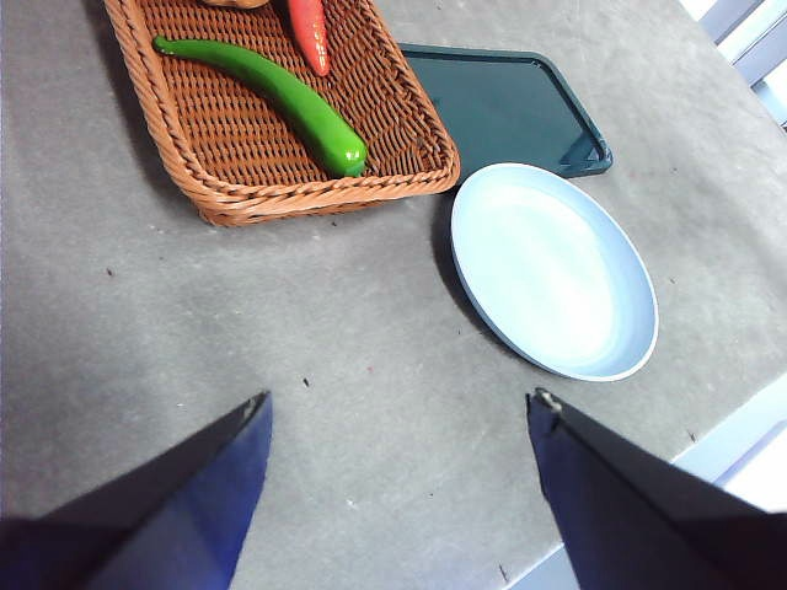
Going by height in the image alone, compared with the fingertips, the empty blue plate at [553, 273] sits higher.
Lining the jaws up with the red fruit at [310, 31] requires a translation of 7.1 centimeters to the left and 11.0 centimeters up.
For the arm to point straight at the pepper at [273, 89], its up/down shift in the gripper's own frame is 6.9 centimeters up.
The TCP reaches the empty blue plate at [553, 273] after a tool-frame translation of 12.5 centimeters to the right, 7.5 centimeters down and 33.9 centimeters forward.
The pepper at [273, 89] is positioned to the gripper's left.
